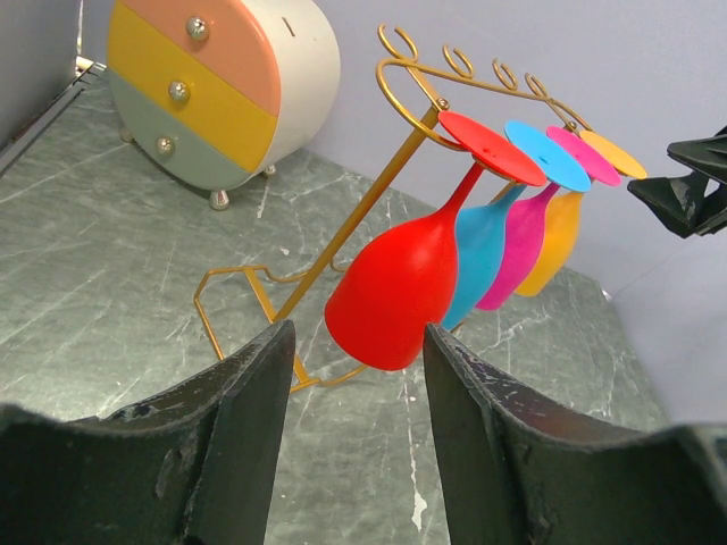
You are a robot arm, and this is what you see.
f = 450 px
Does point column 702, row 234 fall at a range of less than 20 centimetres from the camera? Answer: No.
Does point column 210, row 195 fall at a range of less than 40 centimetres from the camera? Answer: No.
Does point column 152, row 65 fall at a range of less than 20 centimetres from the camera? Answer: No.
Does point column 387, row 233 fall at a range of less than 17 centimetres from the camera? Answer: No.
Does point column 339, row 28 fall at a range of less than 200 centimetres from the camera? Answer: Yes.
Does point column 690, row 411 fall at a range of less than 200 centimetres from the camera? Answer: Yes.
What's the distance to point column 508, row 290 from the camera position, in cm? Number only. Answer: 43.1
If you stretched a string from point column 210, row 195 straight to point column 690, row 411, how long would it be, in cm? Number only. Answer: 94.7
